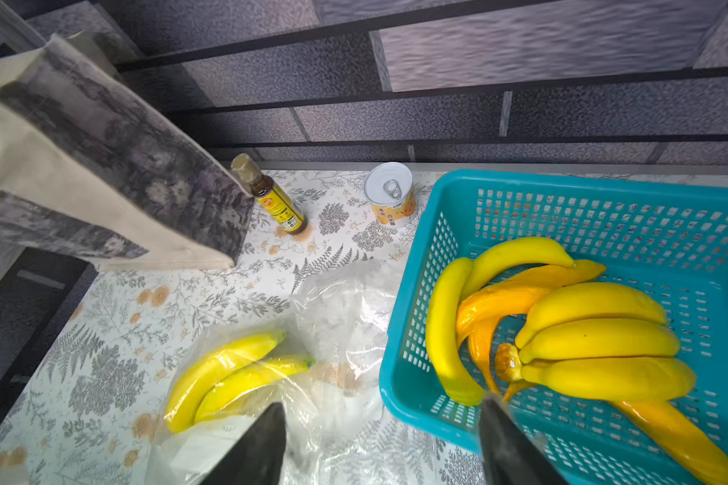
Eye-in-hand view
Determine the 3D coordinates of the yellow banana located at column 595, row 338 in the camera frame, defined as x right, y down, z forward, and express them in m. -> 0.190, 0.068, 0.249
